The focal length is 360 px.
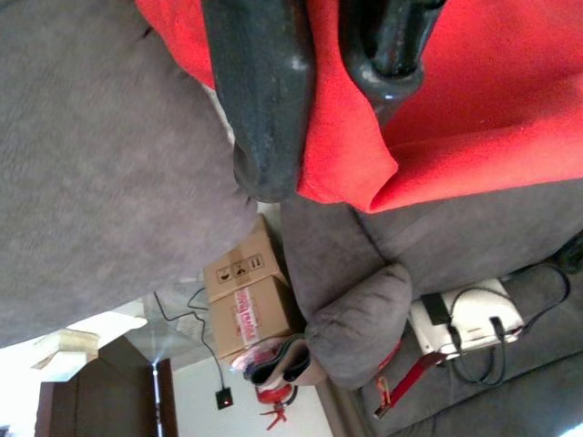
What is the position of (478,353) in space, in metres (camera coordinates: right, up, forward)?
(0.567, -0.425, 1.115)

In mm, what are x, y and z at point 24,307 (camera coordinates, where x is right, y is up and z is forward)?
(-253, -84, 334)

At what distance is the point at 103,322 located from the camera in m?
0.838

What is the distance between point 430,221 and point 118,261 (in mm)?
729

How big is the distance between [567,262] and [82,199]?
53.00 inches

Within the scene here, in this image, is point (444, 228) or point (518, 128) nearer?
point (518, 128)

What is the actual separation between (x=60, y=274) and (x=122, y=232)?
0.071m

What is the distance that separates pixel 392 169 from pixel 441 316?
3.613ft

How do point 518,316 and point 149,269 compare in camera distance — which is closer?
point 149,269

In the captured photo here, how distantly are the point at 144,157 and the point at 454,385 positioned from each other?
1.221 metres

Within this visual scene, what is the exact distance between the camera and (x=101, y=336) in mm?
878

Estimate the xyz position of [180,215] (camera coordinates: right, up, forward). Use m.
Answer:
(-0.102, 0.001, 0.321)

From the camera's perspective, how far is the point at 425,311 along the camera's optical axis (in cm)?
107.3

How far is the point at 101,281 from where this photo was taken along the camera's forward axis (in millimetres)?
339

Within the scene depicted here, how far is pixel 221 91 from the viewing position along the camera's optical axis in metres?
0.063

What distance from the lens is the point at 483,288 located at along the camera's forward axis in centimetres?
107.5

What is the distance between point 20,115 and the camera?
25.5 cm

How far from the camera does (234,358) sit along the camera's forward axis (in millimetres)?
1015

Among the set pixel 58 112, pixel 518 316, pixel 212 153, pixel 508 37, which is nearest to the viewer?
pixel 508 37

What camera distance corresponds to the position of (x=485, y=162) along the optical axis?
0.074 metres

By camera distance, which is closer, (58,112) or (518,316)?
(58,112)

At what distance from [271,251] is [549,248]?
0.813m

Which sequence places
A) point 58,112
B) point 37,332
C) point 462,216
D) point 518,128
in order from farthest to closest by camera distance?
1. point 462,216
2. point 37,332
3. point 58,112
4. point 518,128
